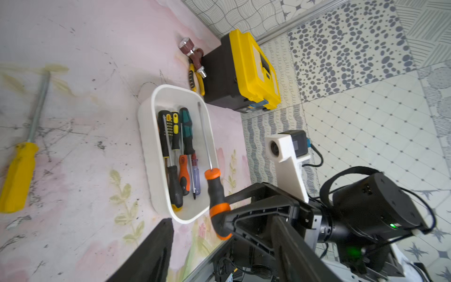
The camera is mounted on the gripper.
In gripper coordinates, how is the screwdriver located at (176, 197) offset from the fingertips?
left 9.4 centimeters; down 16.0 centimeters; forward 17.4 centimeters
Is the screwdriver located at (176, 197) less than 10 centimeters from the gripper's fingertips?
nope
